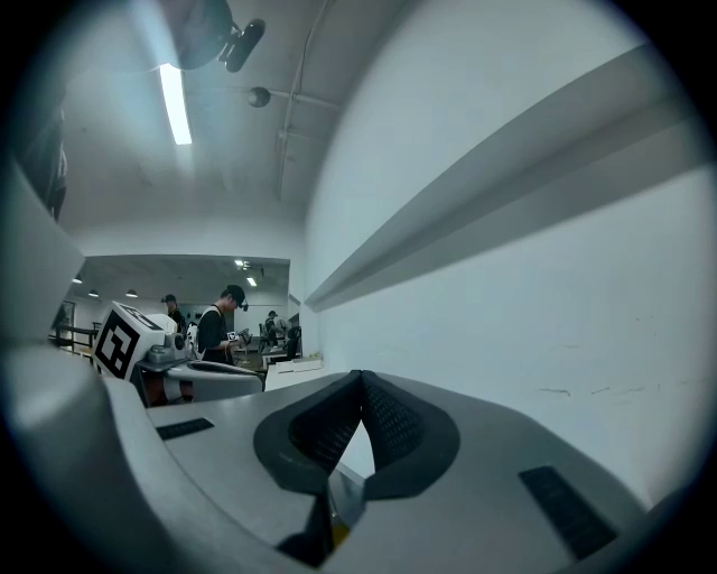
Question: Depth to the point at (x=299, y=185), please. Give it in centimeters. No need to be exact. Say it as you would aloud.
Answer: two hundred sixteen centimetres

Question: Work out how far the point at (x=276, y=371) is from the camera's viewpoint. Give it in centimeters. No need to be exact. Say it as you would aloud.
Answer: one hundred thirty-four centimetres

Question: The point at (x=359, y=359): how much farther than the point at (x=391, y=249)? Give it in centimeters. No need to be exact. Say it as you would aloud.
Answer: twenty-eight centimetres

Question: the point at (x=427, y=274) or the point at (x=271, y=157) nearer to camera
Answer: the point at (x=427, y=274)

Question: What depth would a depth sensor at the camera report for the point at (x=437, y=160)? Give it in centimeters. No need to be exact. Say it as you would aloud.
Answer: thirty-three centimetres

Question: How far would I have to move to get from the point at (x=276, y=371) to the point at (x=427, y=274) in a straight line? Give it in centimeters. No need to be exact. Say it as you would aloud.
Answer: one hundred fifty-one centimetres

